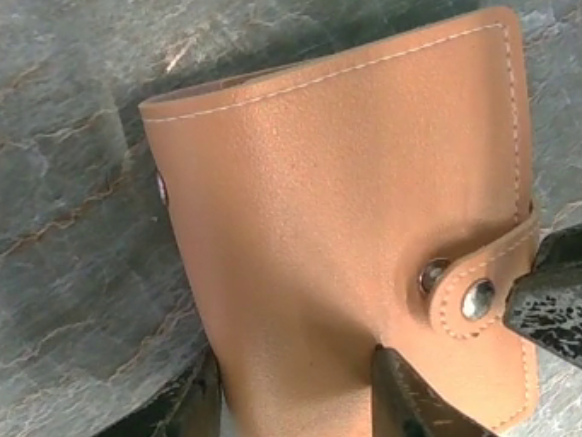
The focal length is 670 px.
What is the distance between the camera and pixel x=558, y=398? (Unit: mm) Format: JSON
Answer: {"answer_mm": 200}
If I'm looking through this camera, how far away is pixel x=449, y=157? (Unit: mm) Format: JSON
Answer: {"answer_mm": 138}
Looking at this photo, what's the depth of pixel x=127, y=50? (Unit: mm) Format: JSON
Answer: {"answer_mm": 128}
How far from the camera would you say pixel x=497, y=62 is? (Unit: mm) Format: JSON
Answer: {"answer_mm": 137}
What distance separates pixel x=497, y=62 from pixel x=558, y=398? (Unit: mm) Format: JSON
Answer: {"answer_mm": 115}
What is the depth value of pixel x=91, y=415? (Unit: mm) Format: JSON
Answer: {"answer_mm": 142}
